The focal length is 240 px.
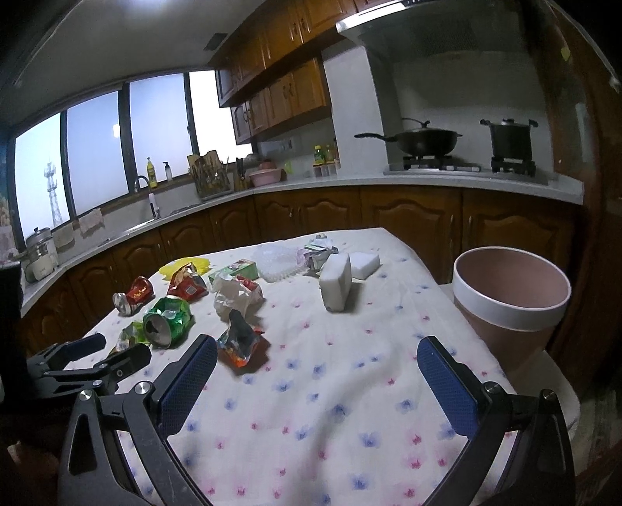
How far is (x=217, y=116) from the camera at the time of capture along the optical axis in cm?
187.3

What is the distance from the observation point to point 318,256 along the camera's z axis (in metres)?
0.385

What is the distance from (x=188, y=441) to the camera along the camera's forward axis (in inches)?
5.81

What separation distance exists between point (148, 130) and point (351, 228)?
202.3 centimetres

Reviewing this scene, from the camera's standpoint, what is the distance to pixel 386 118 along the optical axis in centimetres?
108.1

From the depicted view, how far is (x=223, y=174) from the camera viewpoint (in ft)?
5.841

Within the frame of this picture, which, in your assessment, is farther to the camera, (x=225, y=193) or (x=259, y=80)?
(x=225, y=193)

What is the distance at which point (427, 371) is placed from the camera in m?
0.095

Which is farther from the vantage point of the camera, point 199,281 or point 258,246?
point 258,246

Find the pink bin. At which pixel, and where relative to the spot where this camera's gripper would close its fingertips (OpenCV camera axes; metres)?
(511,296), offset (0.369, 0.019, 0.208)

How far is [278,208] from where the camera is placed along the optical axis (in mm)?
1478

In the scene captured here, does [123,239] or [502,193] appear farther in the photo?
[123,239]

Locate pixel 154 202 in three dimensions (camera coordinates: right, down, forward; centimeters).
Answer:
(-122.1, -48.9, 146.5)

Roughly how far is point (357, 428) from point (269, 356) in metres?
0.131

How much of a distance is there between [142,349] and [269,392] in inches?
4.78

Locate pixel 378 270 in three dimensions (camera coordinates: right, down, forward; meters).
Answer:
(0.105, 0.006, 0.393)

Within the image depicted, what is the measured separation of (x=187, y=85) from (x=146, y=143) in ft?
2.363

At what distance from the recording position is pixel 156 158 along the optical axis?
1.625 metres
